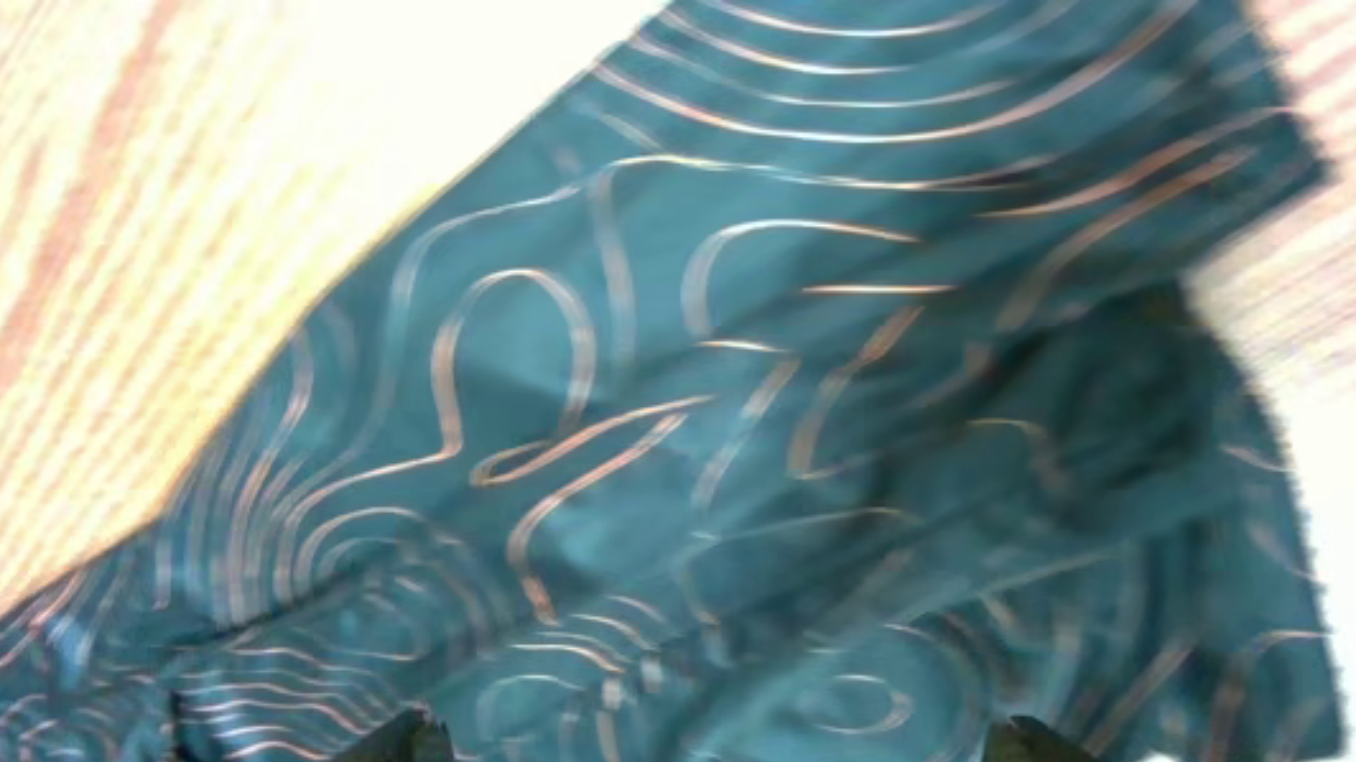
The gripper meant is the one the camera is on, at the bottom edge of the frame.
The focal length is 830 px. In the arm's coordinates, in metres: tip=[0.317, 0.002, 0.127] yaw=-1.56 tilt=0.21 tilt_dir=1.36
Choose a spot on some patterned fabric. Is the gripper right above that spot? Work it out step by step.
Patterned fabric: pixel (740, 472)
Going straight down, the gripper lands at: (817, 416)
Error right in the picture ≈ -0.019 m
Error up in the picture ≈ -0.017 m
Picture right, in the arm's axes = (cos(yaw), sin(yaw)) = (cos(-1.56), sin(-1.56)) = (0.011, -1.000)
Picture up, in the arm's axes = (-sin(yaw), cos(yaw)) = (1.000, 0.011)
Move = error right × picture right + error up × picture up = -0.019 × (0.011, -1.000) + (-0.017) × (1.000, 0.011) = (-0.017, 0.019) m
Target = tip + move = (0.317, 0.002) + (-0.017, 0.019) = (0.300, 0.021) m
Distance to move = √((-0.017)² + 0.019²) = 0.025 m
Lined up (within 0.02 m)? 0.025 ≥ 0.02, so no
